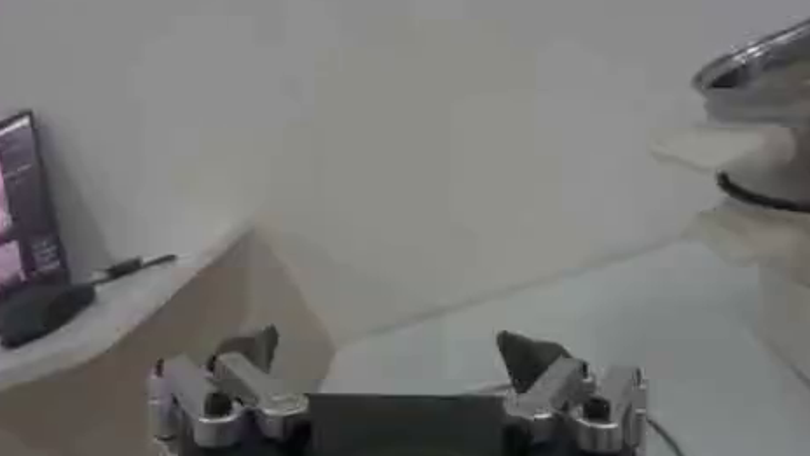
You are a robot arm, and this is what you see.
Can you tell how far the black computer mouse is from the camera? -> 52.9 centimetres from the camera.
